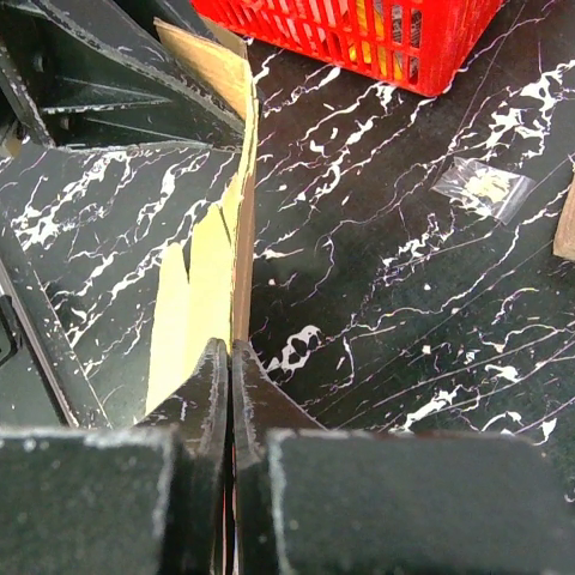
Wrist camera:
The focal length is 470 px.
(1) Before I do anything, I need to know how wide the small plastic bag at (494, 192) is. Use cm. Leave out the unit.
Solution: 3.8
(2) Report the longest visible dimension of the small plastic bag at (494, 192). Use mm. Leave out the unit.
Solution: 62
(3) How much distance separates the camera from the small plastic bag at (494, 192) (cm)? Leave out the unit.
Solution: 35.7
